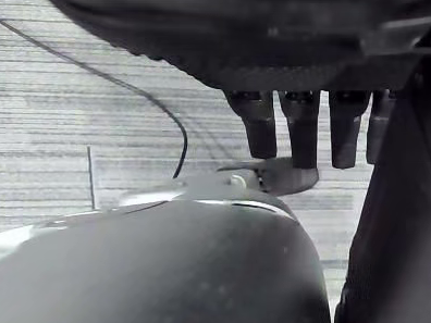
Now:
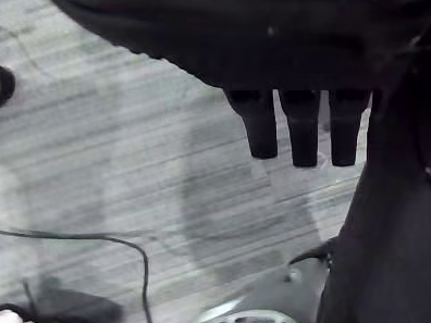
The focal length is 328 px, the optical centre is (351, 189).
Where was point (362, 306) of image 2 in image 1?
on the gripper
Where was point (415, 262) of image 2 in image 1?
on the gripper
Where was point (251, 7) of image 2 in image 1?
on the gripper
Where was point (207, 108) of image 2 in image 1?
hidden
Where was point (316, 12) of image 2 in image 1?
on the gripper
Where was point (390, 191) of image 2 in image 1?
on the gripper
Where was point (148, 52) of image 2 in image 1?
on the gripper
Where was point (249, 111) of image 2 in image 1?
on the gripper
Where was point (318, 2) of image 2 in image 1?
on the gripper
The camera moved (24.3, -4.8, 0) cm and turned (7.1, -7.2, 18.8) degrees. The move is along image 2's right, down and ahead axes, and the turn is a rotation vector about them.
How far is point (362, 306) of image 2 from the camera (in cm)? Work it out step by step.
In image 1: it moves with the camera, so can't triangulate
Depth by eye ≈ 8.7 cm
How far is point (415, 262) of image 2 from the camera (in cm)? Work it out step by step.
In image 1: it moves with the camera, so can't triangulate
Depth by eye ≈ 7.2 cm
